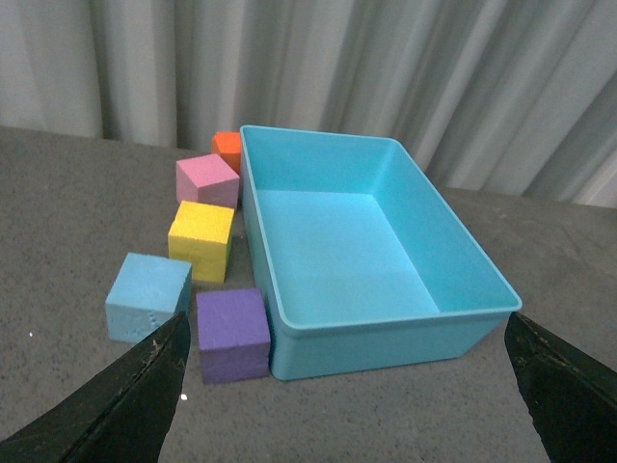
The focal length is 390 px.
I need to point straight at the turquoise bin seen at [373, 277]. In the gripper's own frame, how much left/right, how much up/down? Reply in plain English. It's 2.9in to the right and 8.8in down in the gripper's frame.
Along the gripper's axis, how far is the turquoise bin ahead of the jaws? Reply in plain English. About 12.8in, forward only.
